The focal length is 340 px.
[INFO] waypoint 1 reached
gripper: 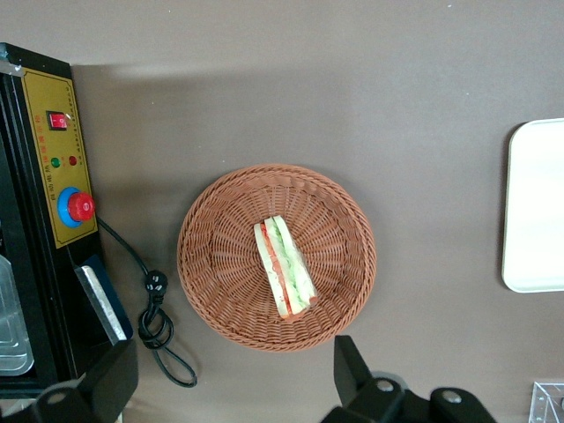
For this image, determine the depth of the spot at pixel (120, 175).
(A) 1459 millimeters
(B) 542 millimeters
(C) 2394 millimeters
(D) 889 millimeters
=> B
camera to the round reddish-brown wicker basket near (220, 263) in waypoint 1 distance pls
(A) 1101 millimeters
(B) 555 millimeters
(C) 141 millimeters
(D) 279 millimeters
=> B
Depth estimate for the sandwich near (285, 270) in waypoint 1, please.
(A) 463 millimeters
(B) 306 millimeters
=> A
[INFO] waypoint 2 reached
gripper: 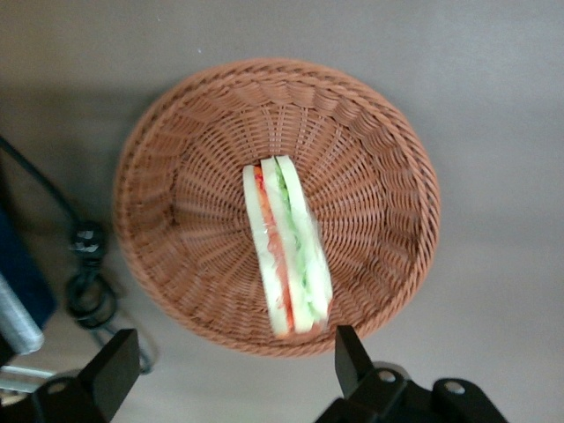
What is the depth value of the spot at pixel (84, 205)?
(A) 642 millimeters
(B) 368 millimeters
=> B
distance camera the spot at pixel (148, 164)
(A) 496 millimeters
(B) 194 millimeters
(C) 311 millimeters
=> C
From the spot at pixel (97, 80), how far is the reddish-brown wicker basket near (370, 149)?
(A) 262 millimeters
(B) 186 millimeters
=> A
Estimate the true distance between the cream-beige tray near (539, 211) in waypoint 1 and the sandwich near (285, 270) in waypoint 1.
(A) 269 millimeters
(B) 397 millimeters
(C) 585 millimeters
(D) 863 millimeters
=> B
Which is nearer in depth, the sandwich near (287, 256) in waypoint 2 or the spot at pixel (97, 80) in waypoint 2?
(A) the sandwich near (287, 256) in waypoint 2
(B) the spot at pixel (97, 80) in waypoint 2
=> A
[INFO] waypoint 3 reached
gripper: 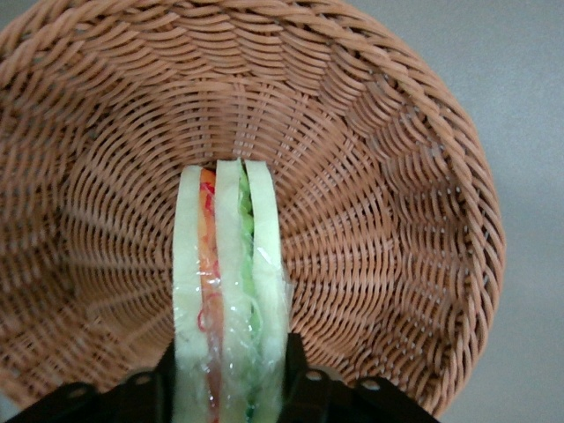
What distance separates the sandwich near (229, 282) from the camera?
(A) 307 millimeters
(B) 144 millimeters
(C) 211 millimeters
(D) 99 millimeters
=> B
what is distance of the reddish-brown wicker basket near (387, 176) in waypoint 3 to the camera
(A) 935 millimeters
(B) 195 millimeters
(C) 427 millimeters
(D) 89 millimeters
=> B
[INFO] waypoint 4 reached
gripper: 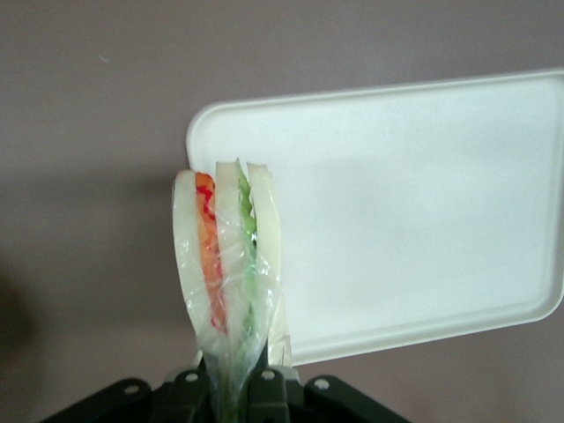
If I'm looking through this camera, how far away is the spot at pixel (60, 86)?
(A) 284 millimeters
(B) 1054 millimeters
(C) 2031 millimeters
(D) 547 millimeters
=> A
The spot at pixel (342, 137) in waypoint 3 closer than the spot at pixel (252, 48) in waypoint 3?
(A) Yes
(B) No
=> B
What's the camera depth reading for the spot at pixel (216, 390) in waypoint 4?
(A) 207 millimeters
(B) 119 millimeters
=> B
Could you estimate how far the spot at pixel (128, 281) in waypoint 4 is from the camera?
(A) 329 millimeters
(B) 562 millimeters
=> A
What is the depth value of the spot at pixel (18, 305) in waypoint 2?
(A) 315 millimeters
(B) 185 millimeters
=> A
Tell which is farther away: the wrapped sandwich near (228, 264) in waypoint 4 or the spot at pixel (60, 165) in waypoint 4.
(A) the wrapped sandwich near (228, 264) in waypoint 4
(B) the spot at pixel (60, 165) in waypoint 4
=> B
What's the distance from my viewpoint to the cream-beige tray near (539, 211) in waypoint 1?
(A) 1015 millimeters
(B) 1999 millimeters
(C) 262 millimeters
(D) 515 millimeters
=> D
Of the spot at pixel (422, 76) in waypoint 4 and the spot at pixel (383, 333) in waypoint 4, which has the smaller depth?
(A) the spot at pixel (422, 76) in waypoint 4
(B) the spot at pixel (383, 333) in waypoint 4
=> A
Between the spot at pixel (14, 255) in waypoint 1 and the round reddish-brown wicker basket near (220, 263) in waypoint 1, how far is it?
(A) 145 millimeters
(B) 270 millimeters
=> B
